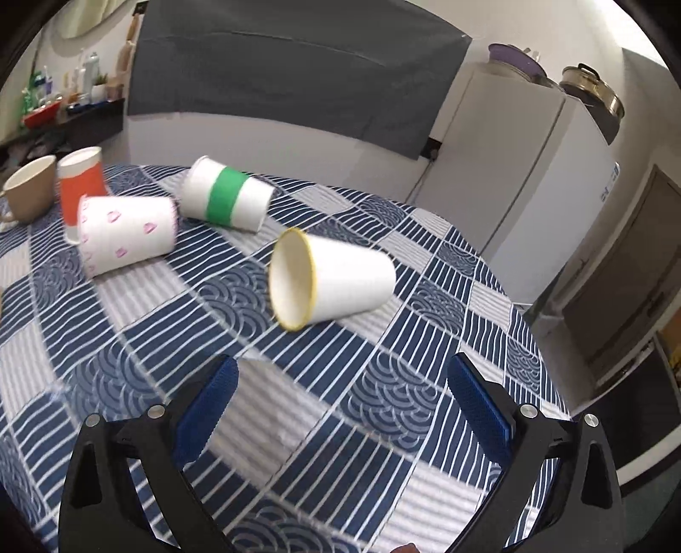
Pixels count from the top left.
Of the two sideways gaps around the heart-print cup at pixel (127, 238), is the gap to the left border the larger one?
no
Would it be a mistake to describe the yellow-rimmed cup at pixel (340, 285) as being to the right of the heart-print cup at pixel (127, 238) in this photo?
no
If this photo were flipped vertically, top to bottom, would the yellow-rimmed cup at pixel (340, 285) be on the right or left side of the green-banded cup at pixel (225, 199)?
right
